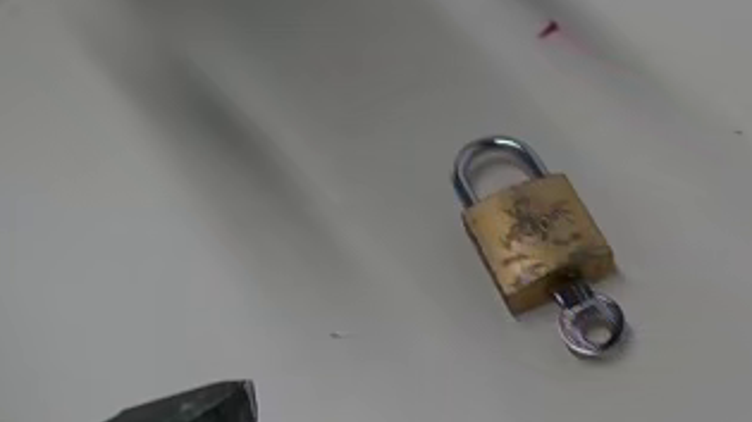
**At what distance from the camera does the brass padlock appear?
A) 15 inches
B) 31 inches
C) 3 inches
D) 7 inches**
D)

